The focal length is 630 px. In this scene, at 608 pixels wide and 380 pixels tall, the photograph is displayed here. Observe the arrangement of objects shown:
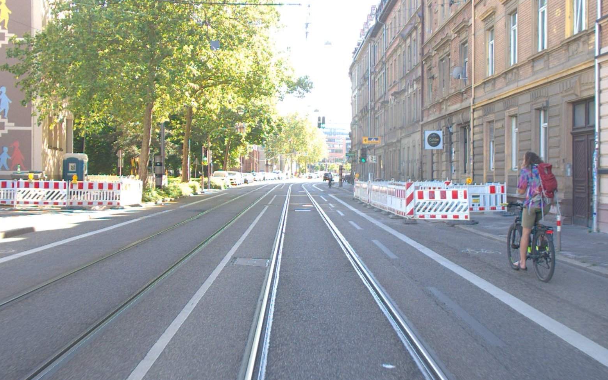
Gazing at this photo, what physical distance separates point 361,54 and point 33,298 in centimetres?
6699

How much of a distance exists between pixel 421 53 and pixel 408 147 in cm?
769

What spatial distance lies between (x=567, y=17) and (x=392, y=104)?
32.1 metres

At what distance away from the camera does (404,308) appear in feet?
23.6

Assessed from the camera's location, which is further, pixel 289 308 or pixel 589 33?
pixel 589 33

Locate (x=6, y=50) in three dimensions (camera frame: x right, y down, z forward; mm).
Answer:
(-14772, -6569, 31173)

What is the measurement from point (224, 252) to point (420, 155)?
29.1 m

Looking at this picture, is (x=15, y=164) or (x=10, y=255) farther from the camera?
(x=15, y=164)

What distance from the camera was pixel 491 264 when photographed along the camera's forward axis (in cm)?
1052

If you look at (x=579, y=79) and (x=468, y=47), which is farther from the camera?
(x=468, y=47)

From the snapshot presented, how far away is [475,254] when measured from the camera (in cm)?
1186

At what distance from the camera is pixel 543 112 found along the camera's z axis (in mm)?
20370

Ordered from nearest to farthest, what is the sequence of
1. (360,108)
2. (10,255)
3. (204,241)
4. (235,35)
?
(10,255), (204,241), (235,35), (360,108)

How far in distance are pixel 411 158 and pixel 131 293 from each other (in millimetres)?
35328

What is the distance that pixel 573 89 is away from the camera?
1753 cm

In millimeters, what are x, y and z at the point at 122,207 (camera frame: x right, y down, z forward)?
(-7448, 670, 25939)

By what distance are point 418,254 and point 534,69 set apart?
11.3 metres

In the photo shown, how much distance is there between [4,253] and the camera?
38.8ft

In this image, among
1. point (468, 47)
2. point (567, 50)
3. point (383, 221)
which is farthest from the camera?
point (468, 47)

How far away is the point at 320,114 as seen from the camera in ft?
158

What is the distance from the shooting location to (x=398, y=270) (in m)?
9.80

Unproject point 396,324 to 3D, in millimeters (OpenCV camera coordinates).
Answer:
(939, 1302, 6447)

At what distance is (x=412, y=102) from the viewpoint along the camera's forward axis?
41289 millimetres
